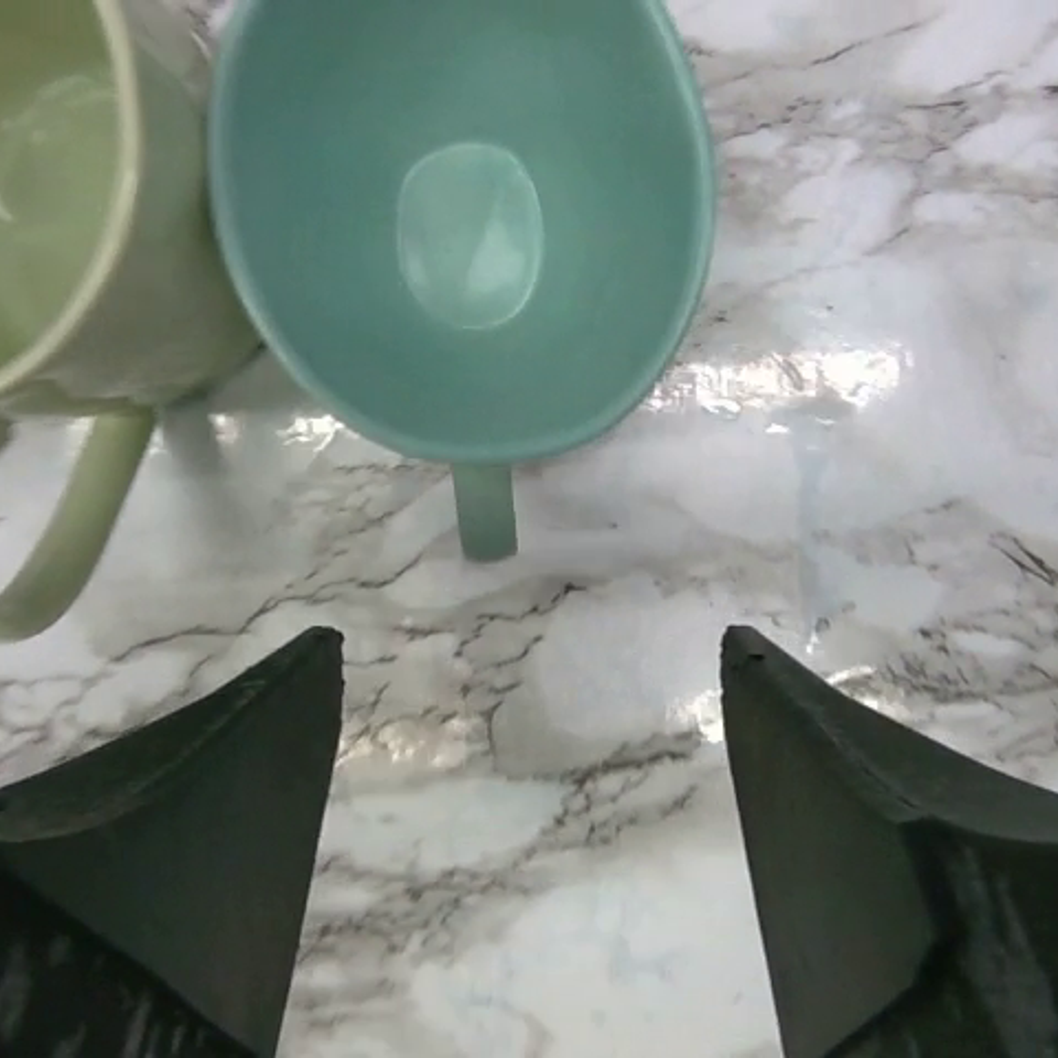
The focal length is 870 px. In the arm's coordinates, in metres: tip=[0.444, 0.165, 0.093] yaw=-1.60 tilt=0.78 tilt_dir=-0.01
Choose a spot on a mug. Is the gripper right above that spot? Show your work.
Mug: at (463, 188)
Spot straight below the gripper: (548, 585)
Gap right in the image ≈ -0.018 m
Gap up in the image ≈ 0.095 m
Image right, in the arm's axes = (cos(yaw), sin(yaw)) = (cos(-1.60), sin(-1.60)) = (-0.029, -1.000)
Image up, in the arm's axes = (-sin(yaw), cos(yaw)) = (1.000, -0.029)
Move = gap right * image right + gap up * image up = -0.018 * (-0.029, -1.000) + 0.095 * (1.000, -0.029) = (0.096, 0.015) m
Goal = tip + move = (0.444, 0.165) + (0.096, 0.015) = (0.540, 0.180) m
Distance to move = sqrt(0.096^2 + 0.015^2) = 0.097 m
Lined up (within 0.02 m)? 0.097 >= 0.02, so no
